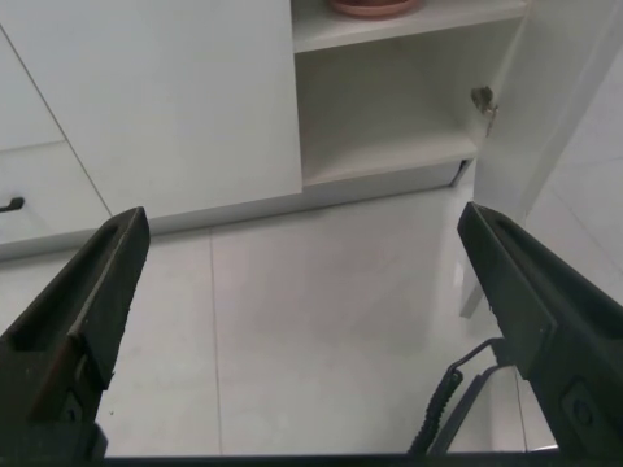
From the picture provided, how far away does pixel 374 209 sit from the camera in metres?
0.96

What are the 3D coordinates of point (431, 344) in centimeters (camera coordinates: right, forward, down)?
(20.8, 75.7, 19.4)

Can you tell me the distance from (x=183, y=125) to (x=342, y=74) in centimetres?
53.4

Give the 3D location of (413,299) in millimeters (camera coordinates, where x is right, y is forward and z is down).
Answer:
(189, 815, 124)

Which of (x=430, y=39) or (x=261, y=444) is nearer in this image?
(x=261, y=444)

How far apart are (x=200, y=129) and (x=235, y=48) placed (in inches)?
5.78

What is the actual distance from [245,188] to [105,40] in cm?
34.8

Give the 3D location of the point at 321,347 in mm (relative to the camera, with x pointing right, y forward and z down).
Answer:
(16, 755, 201)

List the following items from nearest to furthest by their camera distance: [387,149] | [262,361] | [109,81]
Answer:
1. [109,81]
2. [262,361]
3. [387,149]

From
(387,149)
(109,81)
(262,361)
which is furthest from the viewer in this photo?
(387,149)

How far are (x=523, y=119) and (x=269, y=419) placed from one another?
64.6 cm

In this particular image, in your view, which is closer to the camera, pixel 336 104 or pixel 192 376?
pixel 192 376

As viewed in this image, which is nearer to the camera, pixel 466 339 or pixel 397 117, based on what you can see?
pixel 466 339

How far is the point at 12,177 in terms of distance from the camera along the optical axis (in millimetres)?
683

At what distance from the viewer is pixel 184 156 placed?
0.73 meters

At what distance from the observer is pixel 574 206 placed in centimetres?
95.2

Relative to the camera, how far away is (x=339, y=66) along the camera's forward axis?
1102 mm

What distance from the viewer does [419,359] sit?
29.14 inches

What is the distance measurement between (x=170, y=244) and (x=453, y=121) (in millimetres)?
668

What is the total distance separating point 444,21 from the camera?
2.211ft

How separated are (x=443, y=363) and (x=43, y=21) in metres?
0.78

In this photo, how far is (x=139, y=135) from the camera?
676 millimetres

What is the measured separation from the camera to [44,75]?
57.1 centimetres
